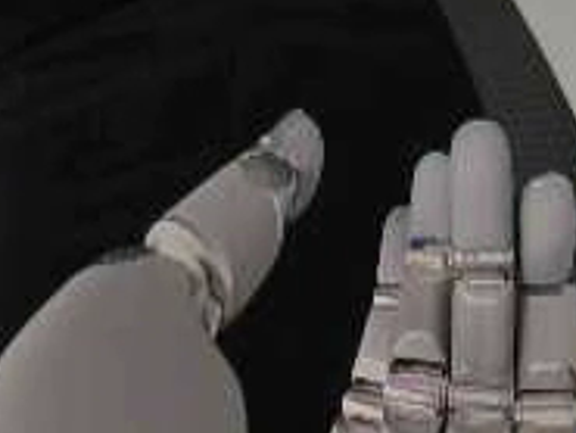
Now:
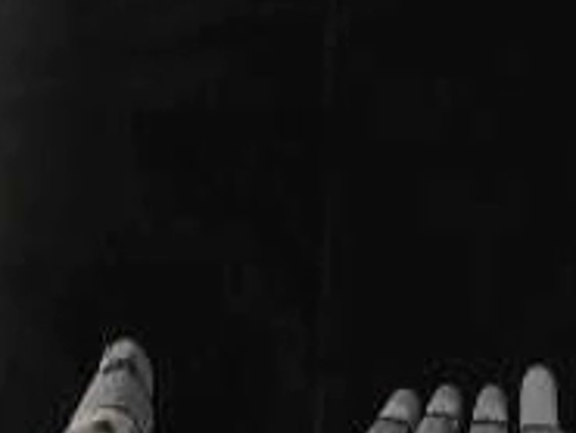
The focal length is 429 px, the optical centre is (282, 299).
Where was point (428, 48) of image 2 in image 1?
[321, 273]
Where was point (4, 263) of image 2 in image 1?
out of view
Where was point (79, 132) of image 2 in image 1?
out of view
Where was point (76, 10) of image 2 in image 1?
out of view
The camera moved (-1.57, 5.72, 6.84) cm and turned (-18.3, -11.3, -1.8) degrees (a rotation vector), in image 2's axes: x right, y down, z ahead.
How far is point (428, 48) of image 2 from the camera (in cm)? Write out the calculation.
In image 1: (321, 273)
Lens distortion: too large to triangulate
Depth: about 64.0 cm
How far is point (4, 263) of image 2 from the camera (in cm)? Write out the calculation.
In image 1: out of view, so can't triangulate
Depth: about 97.8 cm
